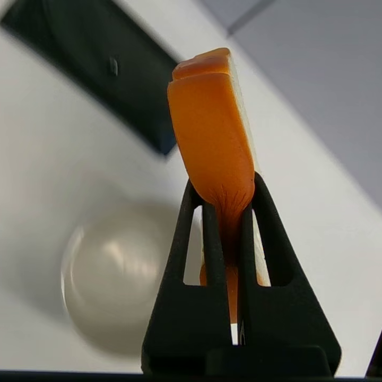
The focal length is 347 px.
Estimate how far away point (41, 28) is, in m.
0.269
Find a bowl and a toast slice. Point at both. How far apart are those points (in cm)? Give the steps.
Bowl: at (114, 278), depth ≈ 28.5 cm
Toast slice: at (213, 133), depth ≈ 11.0 cm
Difference in the image plane ≈ 11.3 cm
Depth difference = 28.5 − 11.0 = 17.5 cm
Total distance = √(difference in the image plane² + depth difference²) = √(11.3² + 17.5²) = 20.8 cm
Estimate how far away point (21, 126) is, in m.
0.272
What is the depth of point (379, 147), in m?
0.386
